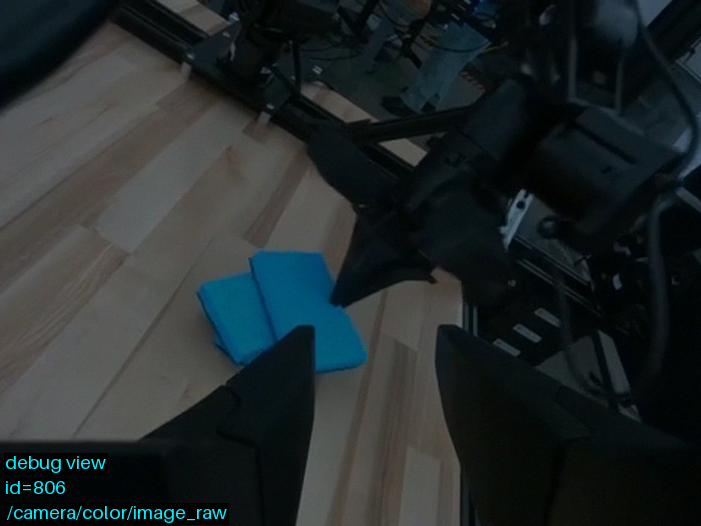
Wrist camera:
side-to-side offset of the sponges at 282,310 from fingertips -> Left 0.049 m
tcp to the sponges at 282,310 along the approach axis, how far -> 0.213 m
